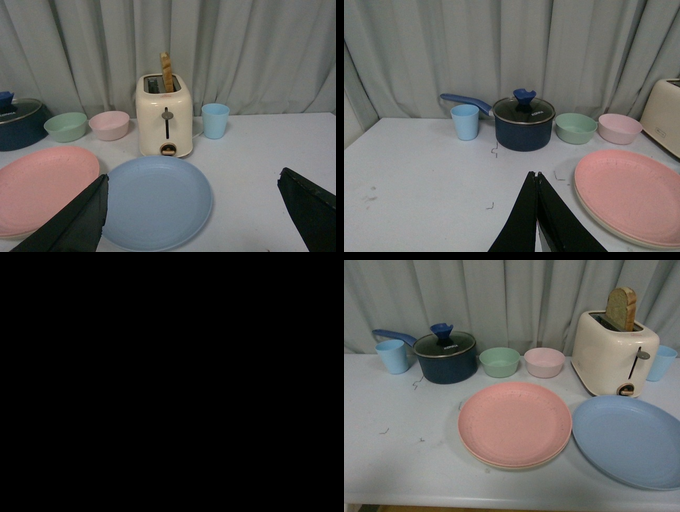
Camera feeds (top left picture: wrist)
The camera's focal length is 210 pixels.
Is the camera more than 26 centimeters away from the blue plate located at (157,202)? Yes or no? Yes
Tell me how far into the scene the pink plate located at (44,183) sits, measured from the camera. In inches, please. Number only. 18
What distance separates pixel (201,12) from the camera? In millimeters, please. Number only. 539
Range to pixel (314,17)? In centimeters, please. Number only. 55
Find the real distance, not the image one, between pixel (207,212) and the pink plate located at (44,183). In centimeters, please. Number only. 35
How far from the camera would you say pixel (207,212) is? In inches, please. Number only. 15
